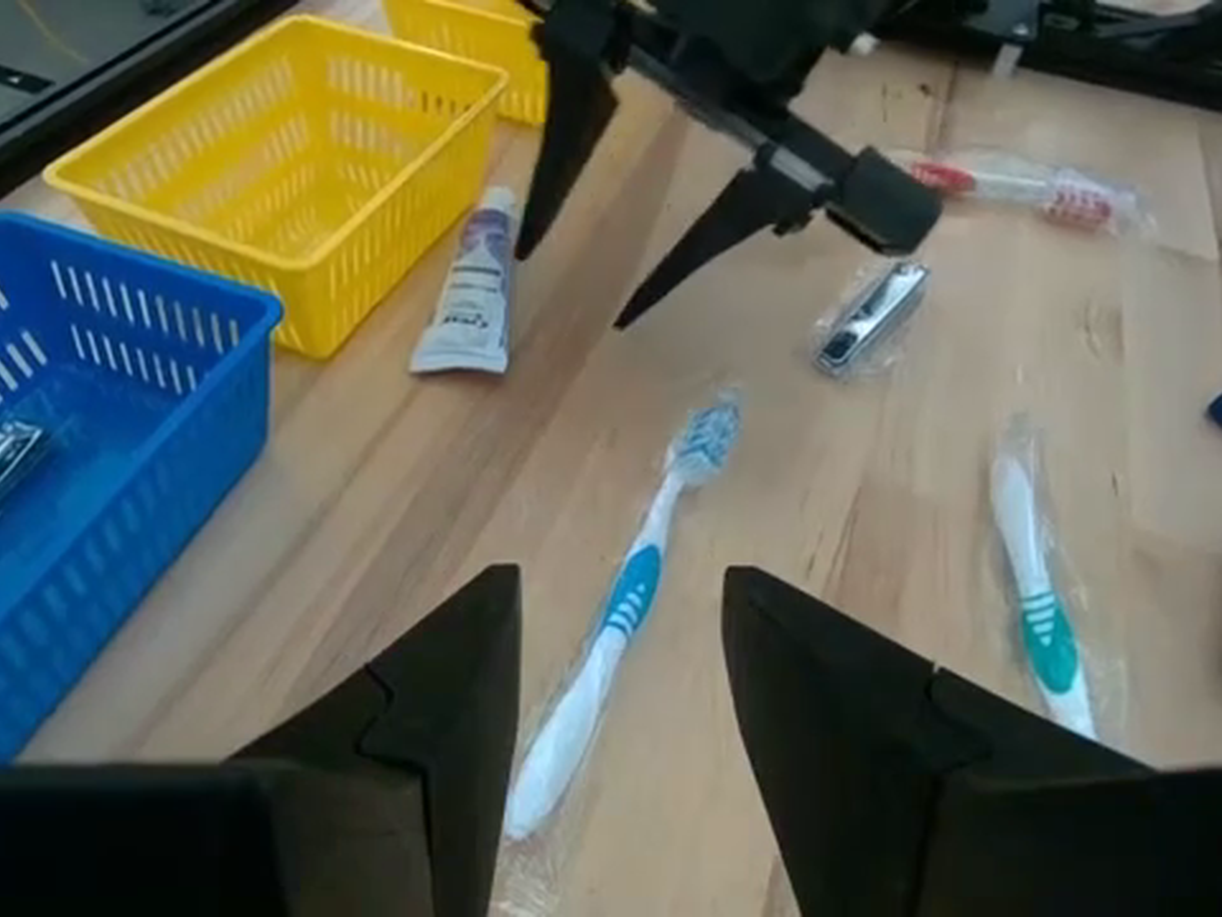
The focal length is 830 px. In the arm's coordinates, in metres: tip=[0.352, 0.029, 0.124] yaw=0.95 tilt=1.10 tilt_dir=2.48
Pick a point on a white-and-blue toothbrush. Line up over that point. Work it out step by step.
White-and-blue toothbrush: pixel (701, 449)
Spot straight below the gripper: (552, 895)
Offset right in the image ≈ 0.048 m
Offset up in the image ≈ 0.131 m
Image right, in the arm's axes = (cos(yaw), sin(yaw)) = (cos(0.95), sin(0.95)) = (0.582, 0.813)
Image up, in the arm's axes = (-sin(yaw), cos(yaw)) = (-0.813, 0.582)
Move = offset right × image right + offset up × image up = 0.048 × (0.582, 0.813) + 0.131 × (-0.813, 0.582) = (-0.079, 0.115) m
Target = tip + move = (0.352, 0.029) + (-0.079, 0.115) = (0.273, 0.144) m
Distance to move = √((-0.079)² + 0.115²) = 0.140 m
Lined up before moving (within 0.02 m)? 0.140 ≥ 0.02, so no
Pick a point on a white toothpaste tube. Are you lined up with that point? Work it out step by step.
White toothpaste tube: pixel (462, 340)
Spot straight below the gripper: (552, 895)
Offset right in the image ≈ -0.036 m
Offset up in the image ≈ 0.184 m
Image right, in the arm's axes = (cos(yaw), sin(yaw)) = (cos(0.95), sin(0.95)) = (0.582, 0.813)
Image up, in the arm's axes = (-sin(yaw), cos(yaw)) = (-0.813, 0.582)
Move = offset right × image right + offset up × image up = -0.036 × (0.582, 0.813) + 0.184 × (-0.813, 0.582) = (-0.171, 0.078) m
Target = tip + move = (0.352, 0.029) + (-0.171, 0.078) = (0.181, 0.107) m
Distance to move = √((-0.171)² + 0.078²) = 0.188 m
Lined up (within 0.02 m)? 0.188 ≥ 0.02, so no
